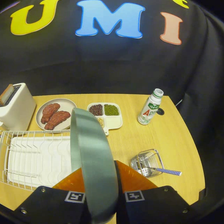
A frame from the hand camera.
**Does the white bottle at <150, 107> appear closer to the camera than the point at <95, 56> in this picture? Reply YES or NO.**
YES

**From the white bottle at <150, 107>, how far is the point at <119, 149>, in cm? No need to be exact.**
approximately 22 cm

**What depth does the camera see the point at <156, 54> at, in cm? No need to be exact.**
approximately 56 cm

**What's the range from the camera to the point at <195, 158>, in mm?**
approximately 387 mm

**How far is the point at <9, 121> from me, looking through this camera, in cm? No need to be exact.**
approximately 29 cm

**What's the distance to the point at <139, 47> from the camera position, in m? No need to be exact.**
approximately 0.52 m

